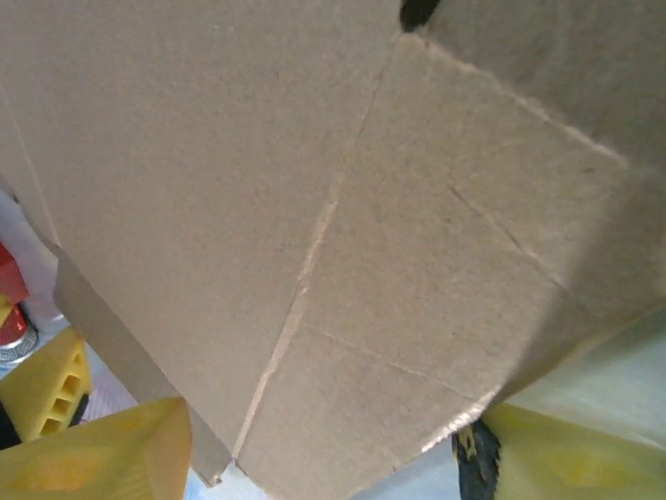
<question>Is the distance from the camera to pixel column 73, row 355 greater than the distance to pixel column 571, row 398?
(A) Yes (B) No</question>
<answer>(A)</answer>
<question>How far is pixel column 562, row 271 from where the picture was taken?
(A) 44 mm (B) 31 mm (C) 87 mm (D) 62 mm</question>
<answer>(D)</answer>
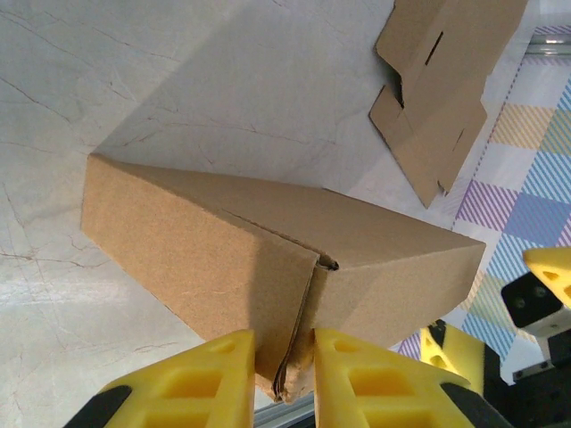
<question>Is the distance from the camera to pixel column 457, row 74 greater than the distance to pixel column 45, row 78?
(A) Yes (B) No</question>
<answer>(A)</answer>
<question>How far is pixel column 429, row 170 from where the picture was taken?
(A) 2144 mm (B) 480 mm (C) 790 mm (D) 1302 mm</question>
<answer>(B)</answer>
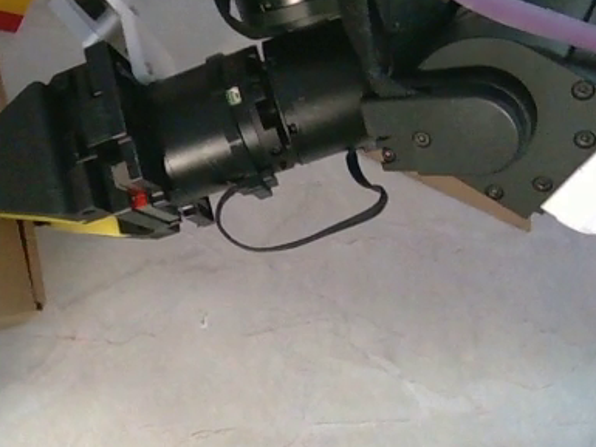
<question>Is the distance from the camera to pixel column 78, row 53 greater than the distance to pixel column 415, row 320?
(A) No (B) Yes</question>
<answer>(A)</answer>
<question>How far is pixel column 404, row 65 from where the picture was taken?
(A) 226 mm (B) 465 mm (C) 960 mm (D) 1981 mm</question>
<answer>(A)</answer>
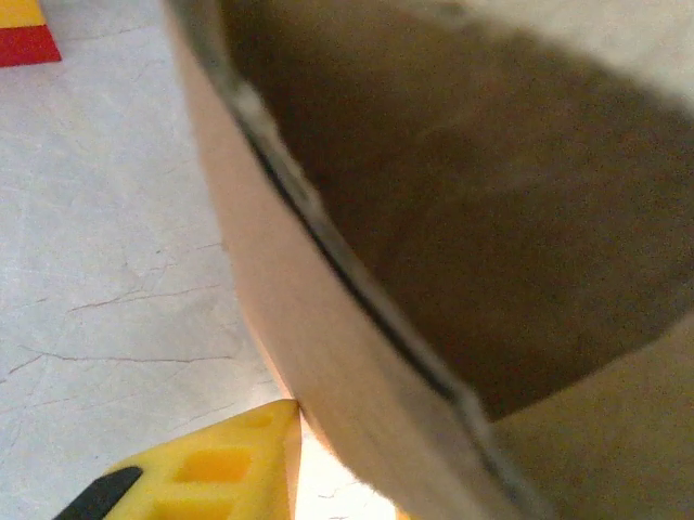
<question>Is the distance from the camera to pixel column 272, row 454 greater than the distance to pixel column 98, row 152?
(A) No (B) Yes</question>
<answer>(A)</answer>
<question>How far is pixel column 251, row 406 from where the picture was taken?
(A) 637 mm (B) 314 mm (C) 155 mm</question>
<answer>(C)</answer>
